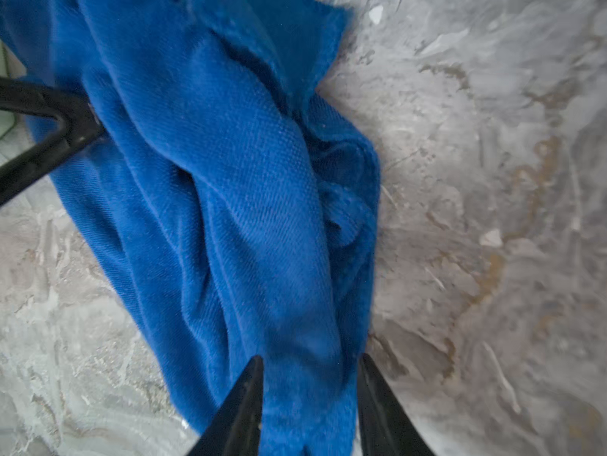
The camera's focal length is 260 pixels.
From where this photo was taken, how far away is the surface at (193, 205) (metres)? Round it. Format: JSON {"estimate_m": 0.12}
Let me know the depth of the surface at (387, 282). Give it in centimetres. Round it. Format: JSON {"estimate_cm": 10}
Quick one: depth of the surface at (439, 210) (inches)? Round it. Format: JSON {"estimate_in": 4}
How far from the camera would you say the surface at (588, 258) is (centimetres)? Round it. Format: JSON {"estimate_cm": 7}
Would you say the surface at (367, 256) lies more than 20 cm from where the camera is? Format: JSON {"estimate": false}
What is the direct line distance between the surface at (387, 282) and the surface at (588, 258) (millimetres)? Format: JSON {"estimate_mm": 59}
